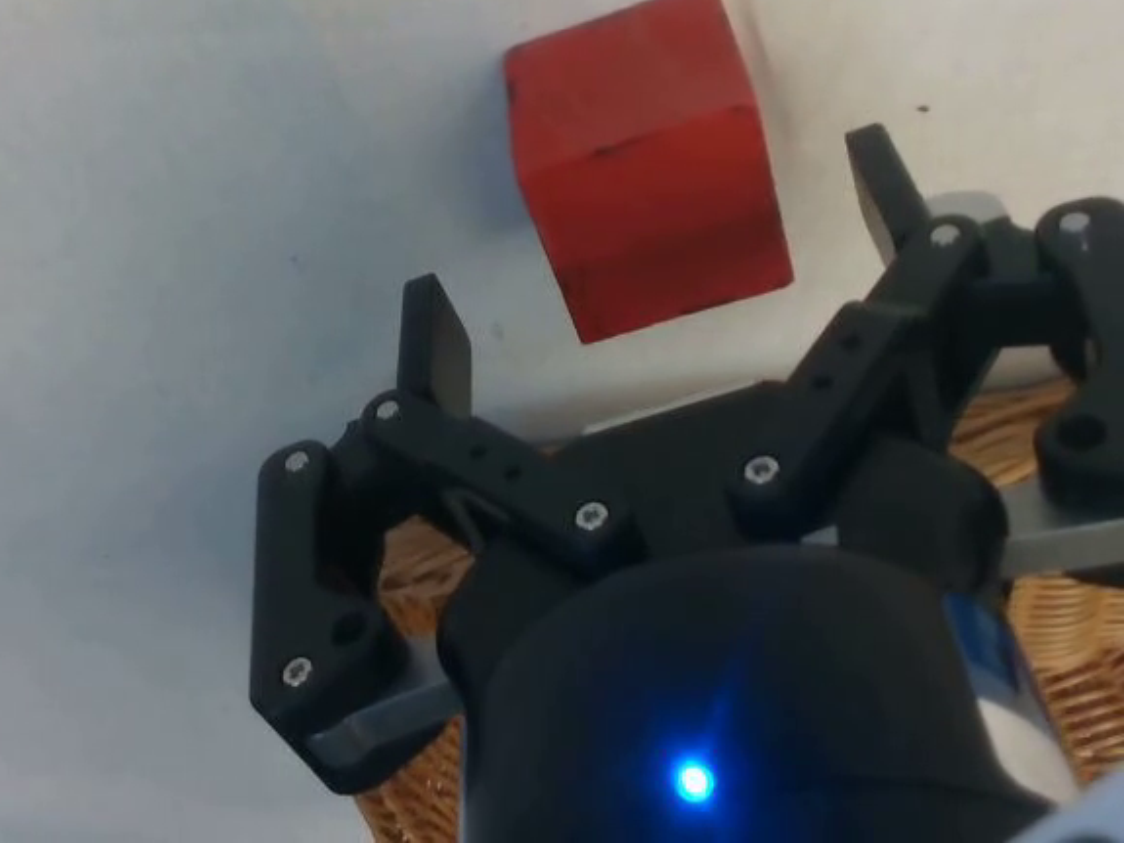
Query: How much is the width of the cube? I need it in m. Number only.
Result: 0.047
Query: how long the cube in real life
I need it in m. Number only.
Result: 0.068
